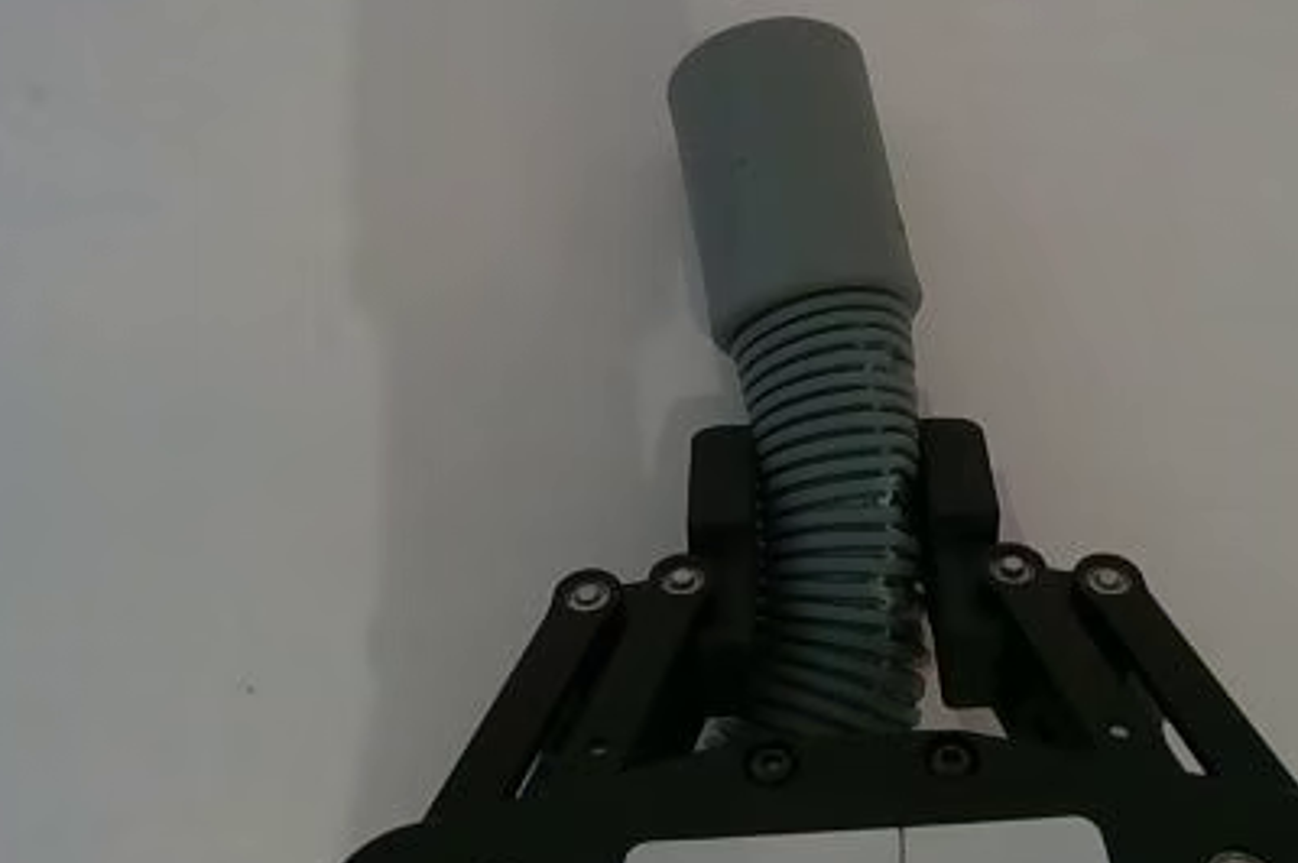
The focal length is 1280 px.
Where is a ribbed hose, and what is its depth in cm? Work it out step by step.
Position in the image: (822, 358)
Edge pixels: (759, 516), (905, 508)
Size in the image = sqrt((905 - 759)^2 + (516 - 508)^2) = 146 px
True size: about 1.9 cm
Depth = focal length * true size / size in the image = 1280 * 1.9 / 146 = 16.7 cm
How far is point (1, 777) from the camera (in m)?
0.172
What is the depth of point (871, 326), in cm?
16.9
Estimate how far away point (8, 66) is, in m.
0.204
